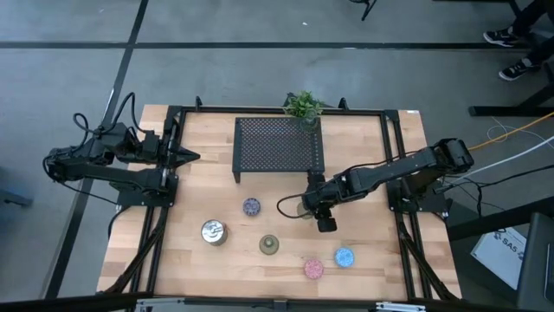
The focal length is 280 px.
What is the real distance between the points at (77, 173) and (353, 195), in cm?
82.3
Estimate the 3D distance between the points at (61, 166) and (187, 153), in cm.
38.4
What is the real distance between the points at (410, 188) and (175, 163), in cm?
72.6
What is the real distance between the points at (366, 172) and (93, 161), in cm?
70.2
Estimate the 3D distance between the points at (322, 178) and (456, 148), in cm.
38.7
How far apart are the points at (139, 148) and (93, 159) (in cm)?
11.3
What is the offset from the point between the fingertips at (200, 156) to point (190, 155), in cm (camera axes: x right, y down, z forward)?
-2.9, -0.2, 0.5
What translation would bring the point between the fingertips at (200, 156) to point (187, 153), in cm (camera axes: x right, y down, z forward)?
-3.2, -0.7, -0.5
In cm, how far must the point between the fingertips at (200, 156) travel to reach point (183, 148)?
4.8
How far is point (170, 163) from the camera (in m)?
0.69
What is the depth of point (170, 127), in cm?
71.2
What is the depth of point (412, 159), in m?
0.68
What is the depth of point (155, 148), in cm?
64.4
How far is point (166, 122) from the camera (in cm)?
72.0
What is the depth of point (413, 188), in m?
0.89
